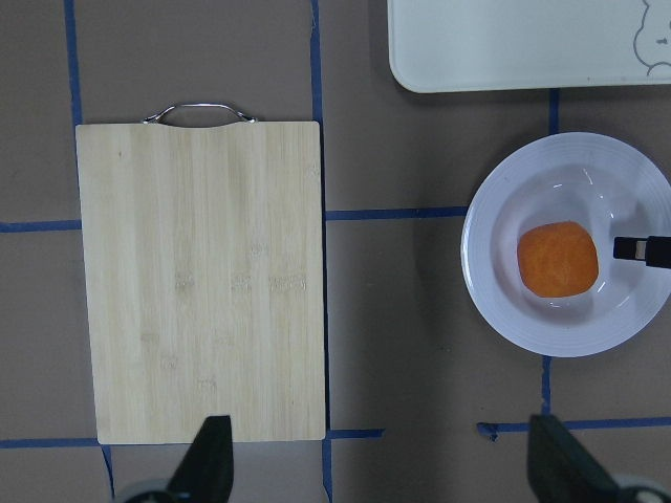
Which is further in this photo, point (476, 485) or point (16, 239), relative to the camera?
point (476, 485)

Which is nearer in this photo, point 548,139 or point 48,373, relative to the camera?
point 548,139

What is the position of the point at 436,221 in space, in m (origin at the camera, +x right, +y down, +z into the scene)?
(0.093, -0.029, 0.493)

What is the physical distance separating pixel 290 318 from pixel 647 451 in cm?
41.2

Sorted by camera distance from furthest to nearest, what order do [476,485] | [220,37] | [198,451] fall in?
1. [476,485]
2. [220,37]
3. [198,451]

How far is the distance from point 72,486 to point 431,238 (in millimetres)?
461

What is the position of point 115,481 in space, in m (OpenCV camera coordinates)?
(-0.242, 0.246, 0.518)

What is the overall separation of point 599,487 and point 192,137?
1.463ft

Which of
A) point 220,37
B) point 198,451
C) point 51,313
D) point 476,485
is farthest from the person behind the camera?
point 476,485

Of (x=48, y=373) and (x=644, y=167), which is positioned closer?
(x=644, y=167)

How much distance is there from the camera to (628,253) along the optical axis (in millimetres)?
458

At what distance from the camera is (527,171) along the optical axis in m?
0.476

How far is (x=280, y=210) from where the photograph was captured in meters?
0.480

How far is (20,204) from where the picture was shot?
1.592 feet

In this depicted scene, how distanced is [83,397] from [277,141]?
332mm

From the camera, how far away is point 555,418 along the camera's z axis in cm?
14.0

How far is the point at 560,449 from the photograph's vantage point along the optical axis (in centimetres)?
12.7

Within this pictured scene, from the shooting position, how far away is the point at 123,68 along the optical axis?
0.468 metres

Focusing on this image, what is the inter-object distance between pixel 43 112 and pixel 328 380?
1.267ft

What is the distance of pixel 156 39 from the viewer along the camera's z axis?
0.464 metres

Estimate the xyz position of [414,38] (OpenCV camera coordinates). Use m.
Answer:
(0.067, -0.201, 0.465)

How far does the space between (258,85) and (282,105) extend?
0.029 meters

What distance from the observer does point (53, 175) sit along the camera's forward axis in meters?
0.482
